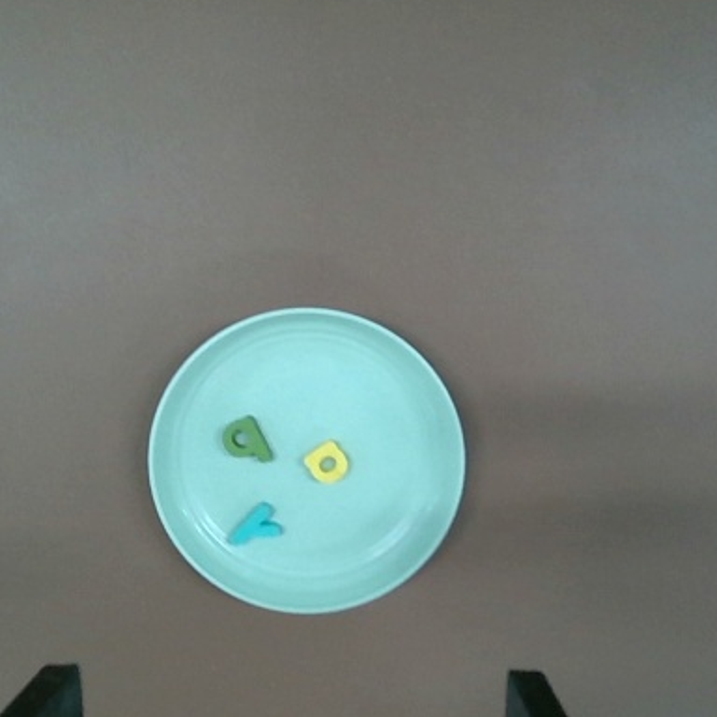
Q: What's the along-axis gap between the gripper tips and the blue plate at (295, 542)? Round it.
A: Still 32cm.
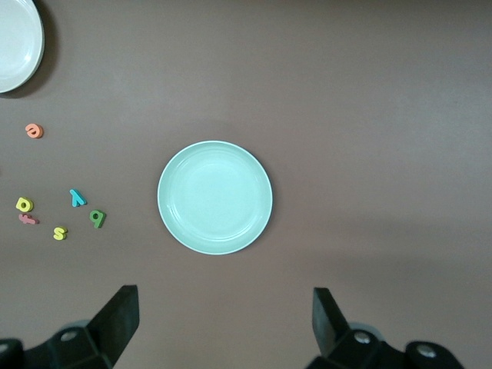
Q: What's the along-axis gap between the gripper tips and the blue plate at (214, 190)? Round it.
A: Still 37cm.
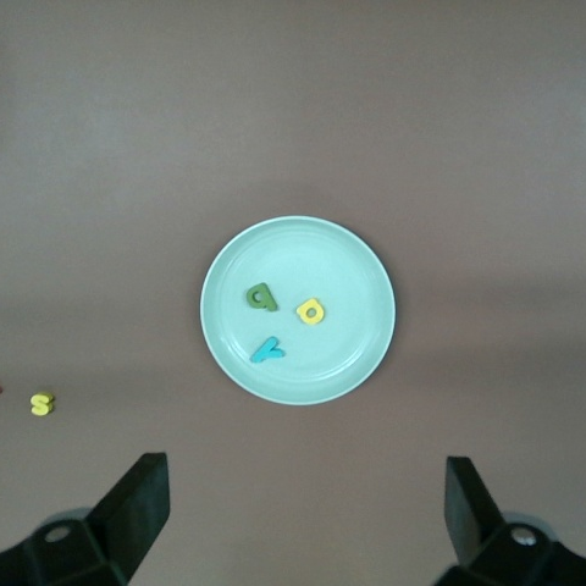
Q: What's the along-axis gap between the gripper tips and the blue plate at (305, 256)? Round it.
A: Still 34cm.
